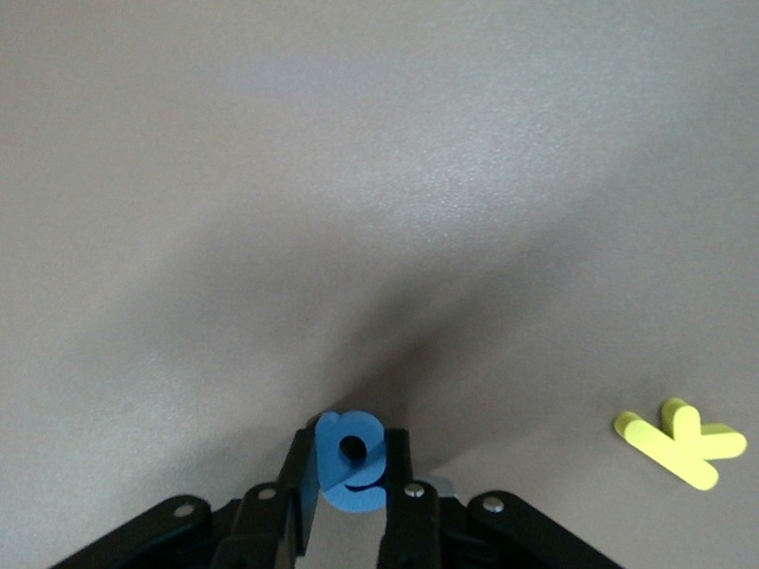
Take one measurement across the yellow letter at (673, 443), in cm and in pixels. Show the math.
True span ≈ 2.1 cm
Edges: (659, 465), (696, 409)
Apparent span = √((696 − 659)² + (465 − 409)²) = 67 px
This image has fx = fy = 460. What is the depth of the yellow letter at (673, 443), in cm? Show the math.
Depth = focal length × true span / apparent span = 460 × 2.1 / 67 = 14.4 cm
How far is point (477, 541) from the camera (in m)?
0.105
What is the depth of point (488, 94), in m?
0.142
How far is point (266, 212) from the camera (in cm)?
15.1
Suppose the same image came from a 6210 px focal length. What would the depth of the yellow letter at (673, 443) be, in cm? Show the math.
Depth = focal length × true span / apparent span = 6210 × 2.1 / 67 = 194.6 cm
